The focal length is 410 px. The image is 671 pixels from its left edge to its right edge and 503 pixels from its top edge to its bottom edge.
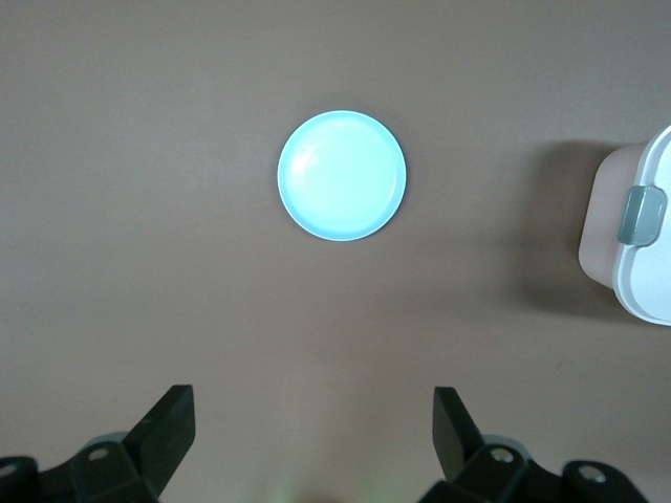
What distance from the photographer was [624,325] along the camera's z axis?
623 millimetres

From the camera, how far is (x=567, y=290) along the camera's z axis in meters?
0.618

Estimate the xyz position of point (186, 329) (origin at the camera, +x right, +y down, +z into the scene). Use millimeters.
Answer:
(-247, 119, 656)

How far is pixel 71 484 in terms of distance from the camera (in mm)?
97

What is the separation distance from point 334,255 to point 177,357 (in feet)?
1.023

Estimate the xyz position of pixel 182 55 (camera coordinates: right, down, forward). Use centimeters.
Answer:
(-22.7, -29.3, 58.7)

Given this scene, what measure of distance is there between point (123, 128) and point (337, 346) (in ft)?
1.536

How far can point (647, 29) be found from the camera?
554 mm

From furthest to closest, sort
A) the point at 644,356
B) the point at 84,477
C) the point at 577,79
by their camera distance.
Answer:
the point at 644,356
the point at 577,79
the point at 84,477

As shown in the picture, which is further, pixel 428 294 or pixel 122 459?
pixel 428 294

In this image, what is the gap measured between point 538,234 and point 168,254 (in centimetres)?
56.9

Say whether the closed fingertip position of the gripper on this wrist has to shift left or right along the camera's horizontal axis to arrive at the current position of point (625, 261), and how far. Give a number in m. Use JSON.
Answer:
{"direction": "right", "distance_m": 0.336}

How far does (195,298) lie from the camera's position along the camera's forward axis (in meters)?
0.647

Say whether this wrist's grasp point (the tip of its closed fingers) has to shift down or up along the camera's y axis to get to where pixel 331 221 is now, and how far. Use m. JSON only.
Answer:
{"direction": "up", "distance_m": 0.114}

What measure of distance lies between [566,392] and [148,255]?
701 mm

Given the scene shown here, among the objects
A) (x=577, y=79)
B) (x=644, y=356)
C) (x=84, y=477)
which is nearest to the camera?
(x=84, y=477)

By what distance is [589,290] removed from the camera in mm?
616

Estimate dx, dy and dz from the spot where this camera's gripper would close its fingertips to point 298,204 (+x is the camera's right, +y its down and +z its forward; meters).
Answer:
(-0.050, -0.138, 0.442)

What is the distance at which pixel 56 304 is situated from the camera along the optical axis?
2.163ft

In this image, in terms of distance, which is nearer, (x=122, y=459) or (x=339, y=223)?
(x=122, y=459)

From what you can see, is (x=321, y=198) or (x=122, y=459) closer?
(x=122, y=459)

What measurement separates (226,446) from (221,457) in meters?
0.023

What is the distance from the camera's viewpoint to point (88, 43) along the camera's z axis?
590 millimetres

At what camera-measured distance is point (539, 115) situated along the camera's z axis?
57.9 cm

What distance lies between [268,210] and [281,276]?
0.104 meters

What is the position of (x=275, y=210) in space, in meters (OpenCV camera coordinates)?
(-0.097, -0.070, 0.618)

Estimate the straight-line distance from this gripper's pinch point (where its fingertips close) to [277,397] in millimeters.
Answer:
541
